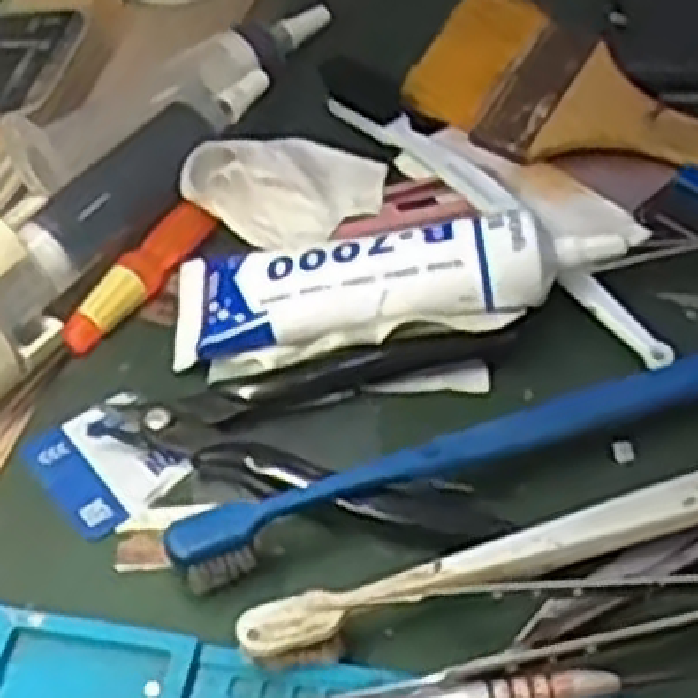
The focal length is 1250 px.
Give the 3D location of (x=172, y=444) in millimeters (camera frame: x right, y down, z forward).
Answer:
(-49, 27, 346)

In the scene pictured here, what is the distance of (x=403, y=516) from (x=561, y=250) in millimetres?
96

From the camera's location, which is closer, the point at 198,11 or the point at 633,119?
the point at 633,119

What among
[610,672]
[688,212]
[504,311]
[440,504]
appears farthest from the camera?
[688,212]

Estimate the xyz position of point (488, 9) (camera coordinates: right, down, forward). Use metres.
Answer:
(0.050, -0.121, 0.454)

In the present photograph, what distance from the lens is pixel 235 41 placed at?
1.464ft

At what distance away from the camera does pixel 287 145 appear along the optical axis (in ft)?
1.402

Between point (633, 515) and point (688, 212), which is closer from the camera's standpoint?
point (633, 515)

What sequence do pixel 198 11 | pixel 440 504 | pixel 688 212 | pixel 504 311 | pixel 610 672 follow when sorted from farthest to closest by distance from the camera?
1. pixel 198 11
2. pixel 688 212
3. pixel 504 311
4. pixel 440 504
5. pixel 610 672

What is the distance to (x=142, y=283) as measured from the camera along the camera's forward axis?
15.26 inches

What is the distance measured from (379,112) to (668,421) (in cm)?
16.0

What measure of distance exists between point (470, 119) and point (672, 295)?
100mm

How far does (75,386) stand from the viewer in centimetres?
37.2

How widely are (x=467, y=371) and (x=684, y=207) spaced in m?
0.102

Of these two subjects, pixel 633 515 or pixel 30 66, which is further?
pixel 30 66

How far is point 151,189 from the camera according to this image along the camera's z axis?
0.415m

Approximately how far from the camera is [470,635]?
30.6cm

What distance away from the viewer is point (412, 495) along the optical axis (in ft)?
1.081

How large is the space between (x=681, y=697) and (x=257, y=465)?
125mm

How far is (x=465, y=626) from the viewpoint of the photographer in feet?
1.009

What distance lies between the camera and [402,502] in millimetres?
329

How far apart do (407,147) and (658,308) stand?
0.104 metres

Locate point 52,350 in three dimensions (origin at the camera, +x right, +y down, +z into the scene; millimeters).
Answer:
(-89, 1, 373)
